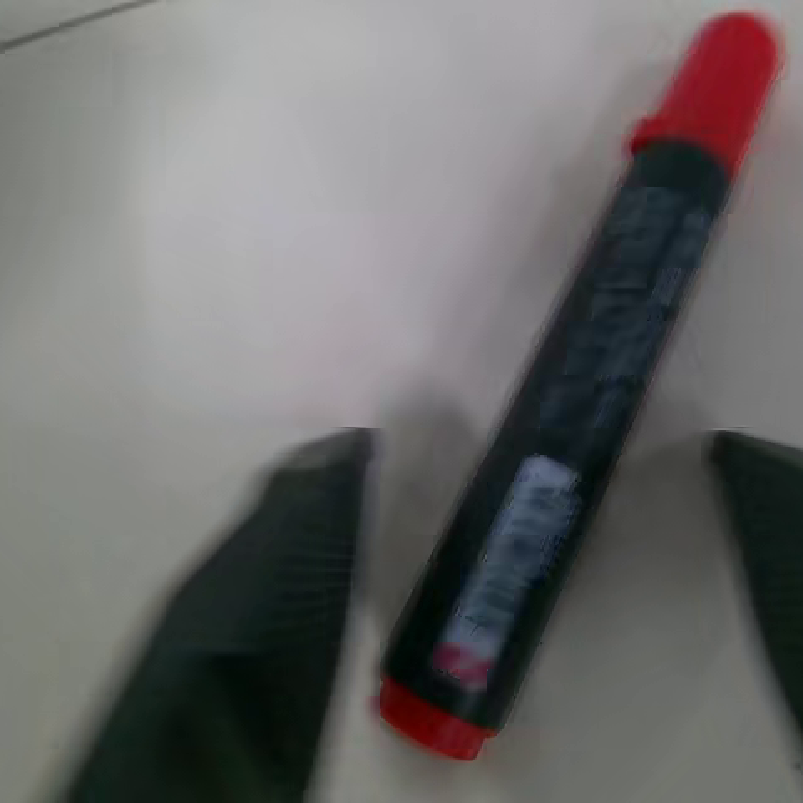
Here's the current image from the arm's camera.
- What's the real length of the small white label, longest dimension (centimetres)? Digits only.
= 3.1
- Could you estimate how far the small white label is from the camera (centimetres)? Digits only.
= 8.8
